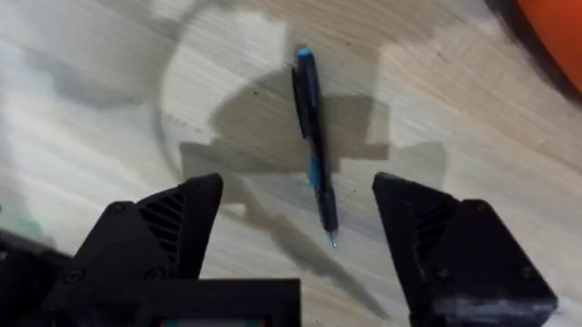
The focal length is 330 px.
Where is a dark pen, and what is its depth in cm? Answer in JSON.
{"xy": [314, 145], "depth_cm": 22.2}
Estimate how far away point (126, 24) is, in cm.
20.2
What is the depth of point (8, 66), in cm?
21.3
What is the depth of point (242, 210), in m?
0.251
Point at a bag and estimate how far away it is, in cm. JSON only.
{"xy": [556, 25], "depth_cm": 16.2}
